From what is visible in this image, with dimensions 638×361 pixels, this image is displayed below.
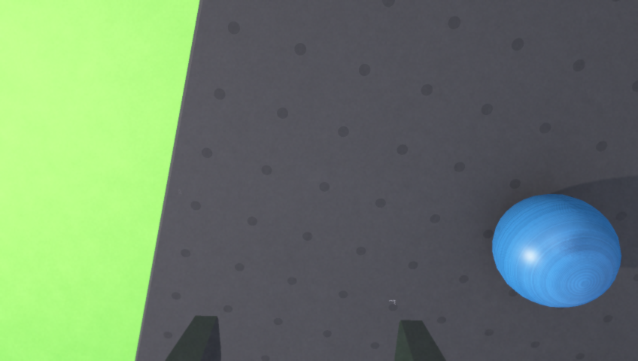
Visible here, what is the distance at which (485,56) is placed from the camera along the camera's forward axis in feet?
0.642

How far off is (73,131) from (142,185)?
0.171 m

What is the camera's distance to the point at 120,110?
2.732 feet

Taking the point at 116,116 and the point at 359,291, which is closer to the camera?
the point at 359,291

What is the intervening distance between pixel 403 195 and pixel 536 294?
0.078 meters

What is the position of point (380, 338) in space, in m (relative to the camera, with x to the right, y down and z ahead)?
(0.039, 0.100, 0.263)

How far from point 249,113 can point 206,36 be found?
4.1cm

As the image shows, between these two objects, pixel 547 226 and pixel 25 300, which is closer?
pixel 547 226

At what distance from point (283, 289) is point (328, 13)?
15.6 centimetres

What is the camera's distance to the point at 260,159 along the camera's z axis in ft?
0.712

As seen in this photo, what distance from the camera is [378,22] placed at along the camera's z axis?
0.190 meters

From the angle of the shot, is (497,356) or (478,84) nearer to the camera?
(478,84)

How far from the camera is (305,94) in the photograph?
0.204 m

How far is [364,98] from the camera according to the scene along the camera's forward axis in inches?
8.04

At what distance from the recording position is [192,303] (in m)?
0.254

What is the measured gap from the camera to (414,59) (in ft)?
0.645

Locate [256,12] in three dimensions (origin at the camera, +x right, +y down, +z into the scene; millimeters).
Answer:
(-28, -77, 189)
